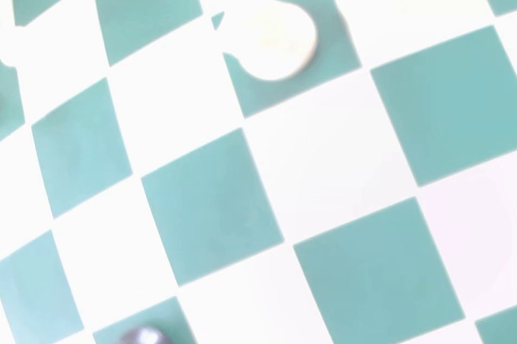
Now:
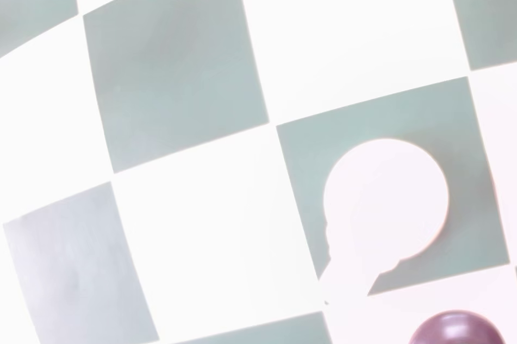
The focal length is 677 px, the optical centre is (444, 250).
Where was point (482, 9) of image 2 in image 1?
out of view
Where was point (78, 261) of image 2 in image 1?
[81, 134]
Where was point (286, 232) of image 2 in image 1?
[214, 77]
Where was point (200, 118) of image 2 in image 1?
[162, 21]
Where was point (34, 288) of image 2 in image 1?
[49, 164]
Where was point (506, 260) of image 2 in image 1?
[355, 66]
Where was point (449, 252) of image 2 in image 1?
[317, 67]
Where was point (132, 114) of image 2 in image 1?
[121, 30]
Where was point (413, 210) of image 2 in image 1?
[288, 39]
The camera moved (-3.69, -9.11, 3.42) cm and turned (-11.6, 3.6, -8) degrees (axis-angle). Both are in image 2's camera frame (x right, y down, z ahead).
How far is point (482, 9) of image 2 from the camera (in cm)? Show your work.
Match in image 1: out of view, so can't triangulate
Estimated depth ≈ 11.7 cm
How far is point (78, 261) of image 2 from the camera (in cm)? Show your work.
Match in image 1: (81, 134)
Lens distortion: too large to triangulate
Estimated depth ≈ 12.8 cm
